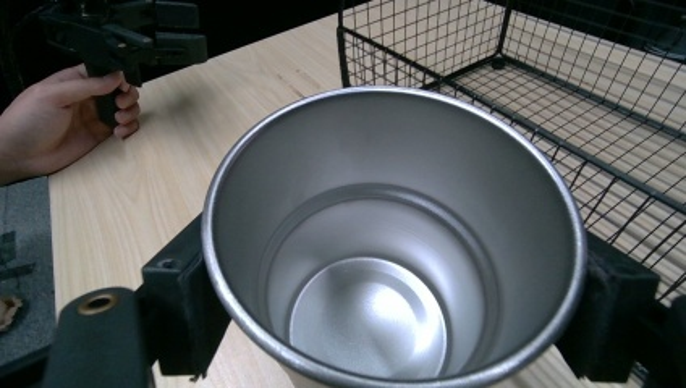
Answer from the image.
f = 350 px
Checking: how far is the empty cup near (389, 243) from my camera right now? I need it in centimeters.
approx. 11.5 cm

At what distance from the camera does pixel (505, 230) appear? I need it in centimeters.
approx. 8.3 cm

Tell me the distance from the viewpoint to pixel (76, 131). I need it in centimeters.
approx. 35.1 cm

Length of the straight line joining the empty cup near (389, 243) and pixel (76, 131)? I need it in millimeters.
approx. 376 mm

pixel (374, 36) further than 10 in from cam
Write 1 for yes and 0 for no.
1

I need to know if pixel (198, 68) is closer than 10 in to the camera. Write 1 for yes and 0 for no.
0

